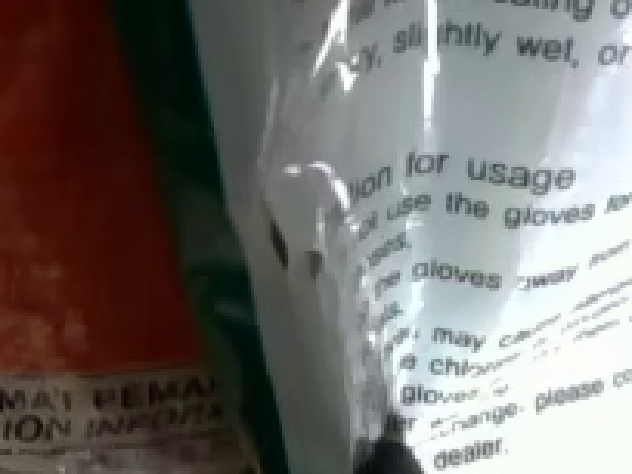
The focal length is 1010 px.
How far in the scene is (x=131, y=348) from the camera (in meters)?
0.083

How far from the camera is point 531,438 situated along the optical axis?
125 mm

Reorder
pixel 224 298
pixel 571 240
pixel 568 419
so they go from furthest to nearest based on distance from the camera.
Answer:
pixel 568 419 > pixel 571 240 > pixel 224 298

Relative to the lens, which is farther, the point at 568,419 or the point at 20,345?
the point at 568,419

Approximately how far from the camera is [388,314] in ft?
0.315

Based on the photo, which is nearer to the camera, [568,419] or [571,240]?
[571,240]

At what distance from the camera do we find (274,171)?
0.080m

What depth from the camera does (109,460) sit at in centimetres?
8.8

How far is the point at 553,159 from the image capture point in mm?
99

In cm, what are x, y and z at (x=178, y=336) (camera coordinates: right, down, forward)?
(-1.1, 0.8, 8.3)

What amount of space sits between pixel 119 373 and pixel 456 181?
0.036 metres

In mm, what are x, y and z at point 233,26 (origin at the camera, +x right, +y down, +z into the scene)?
(-6, -16, 74)

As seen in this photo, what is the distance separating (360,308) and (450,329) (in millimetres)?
19

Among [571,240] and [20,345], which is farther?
[571,240]

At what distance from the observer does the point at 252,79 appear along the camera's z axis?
2.99 inches

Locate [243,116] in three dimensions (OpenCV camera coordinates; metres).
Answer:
(-0.006, -0.009, 0.076)

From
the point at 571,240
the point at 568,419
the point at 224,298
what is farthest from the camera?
the point at 568,419

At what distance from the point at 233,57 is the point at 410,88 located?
0.021 metres

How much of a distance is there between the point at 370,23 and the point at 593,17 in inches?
0.92

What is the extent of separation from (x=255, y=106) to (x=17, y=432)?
0.112ft

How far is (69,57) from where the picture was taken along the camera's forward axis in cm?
7.1

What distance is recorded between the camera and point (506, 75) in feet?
0.305
